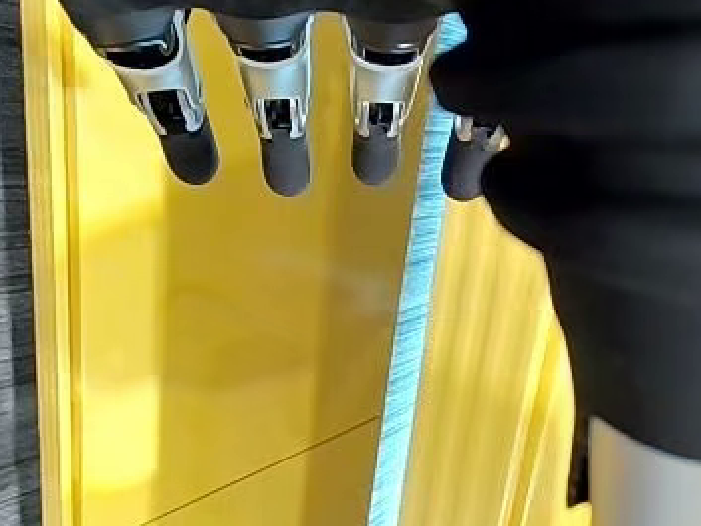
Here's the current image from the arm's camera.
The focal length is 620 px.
1. am i right that point (368, 42) is further from camera than point (120, 12)
(yes/no)
Yes.
2. Need depth of point (509, 511) from the camera.
229 mm.
3. distance point (189, 451) and point (290, 44)
488 mm.
4. Please compute the straight-line distance between point (279, 264) and point (368, 42).
456 mm.
5. what is distance of point (189, 451) to the camera
554 mm.
6. Point (290, 44) closer than point (279, 264)? (yes/no)
Yes.
7. How far away from the viewer does point (616, 356) sit?
61 mm.
